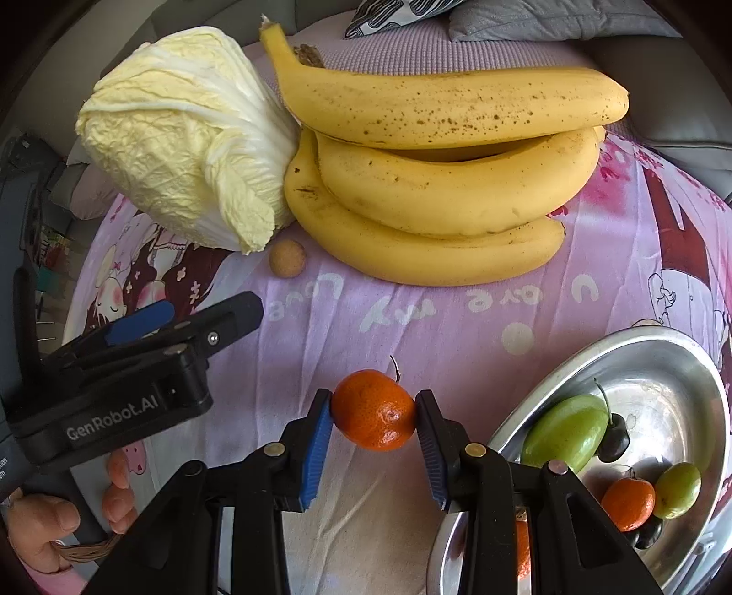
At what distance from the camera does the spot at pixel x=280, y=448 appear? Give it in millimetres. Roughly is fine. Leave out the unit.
75
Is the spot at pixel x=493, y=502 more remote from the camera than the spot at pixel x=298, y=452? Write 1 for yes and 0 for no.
0
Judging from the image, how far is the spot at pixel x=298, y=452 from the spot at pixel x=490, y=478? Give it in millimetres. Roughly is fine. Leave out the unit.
54
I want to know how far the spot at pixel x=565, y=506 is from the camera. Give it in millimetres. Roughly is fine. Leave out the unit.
46
